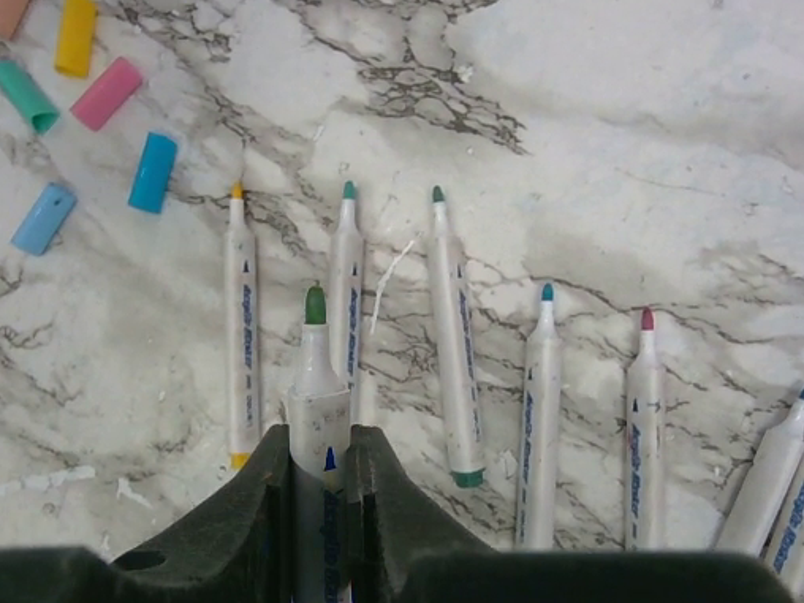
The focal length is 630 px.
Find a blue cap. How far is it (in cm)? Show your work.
Location: (57, 200)
Edge pixels: (24, 250), (64, 189)
Span in the image = sqrt((64 - 24)**2 + (250 - 189)**2) = 73 px
Actual span ~ 3.1 cm
Distance from the camera = focal length * actual span / span in the image = 630 * 3.1 / 73 = 26.8 cm
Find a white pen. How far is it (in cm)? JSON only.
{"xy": [779, 453], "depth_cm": 21.1}
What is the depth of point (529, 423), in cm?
22.5
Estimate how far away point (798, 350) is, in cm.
21.5
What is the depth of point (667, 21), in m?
0.219
